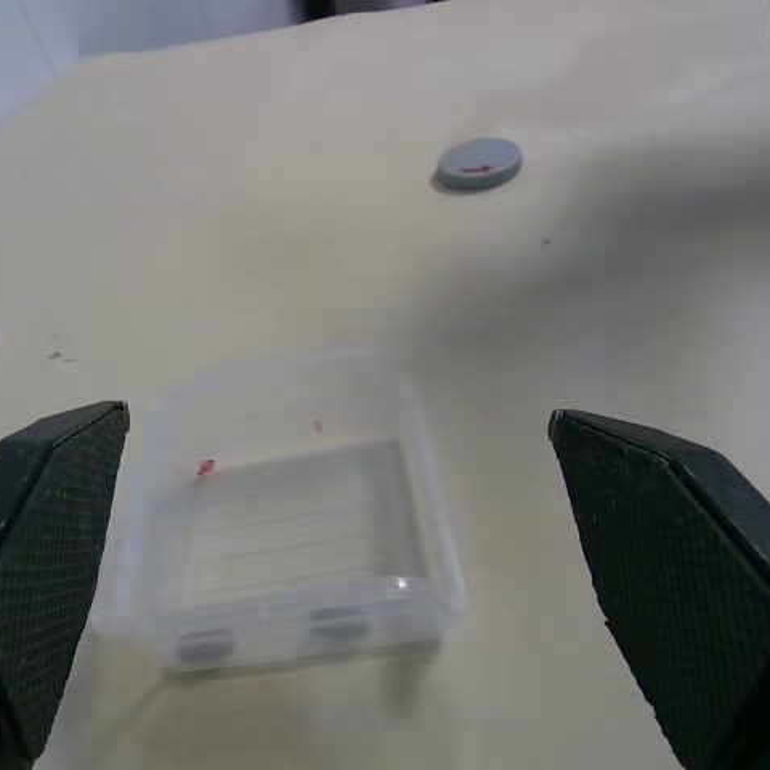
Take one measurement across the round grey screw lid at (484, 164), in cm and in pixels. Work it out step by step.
Actual size: about 4.9 cm
Edges: (438, 164), (520, 164)
Size in the image = 520 - 438 = 82 px
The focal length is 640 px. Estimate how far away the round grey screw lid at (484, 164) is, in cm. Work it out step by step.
Distance = focal length * actual size / size in the image = 640 * 4.9 / 82 = 38.2 cm
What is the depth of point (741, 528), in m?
0.063
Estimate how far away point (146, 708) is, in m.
0.190
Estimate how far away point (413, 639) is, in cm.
18.5
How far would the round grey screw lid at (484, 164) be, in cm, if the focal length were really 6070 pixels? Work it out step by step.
Distance = focal length * actual size / size in the image = 6070 * 4.9 / 82 = 362.7 cm
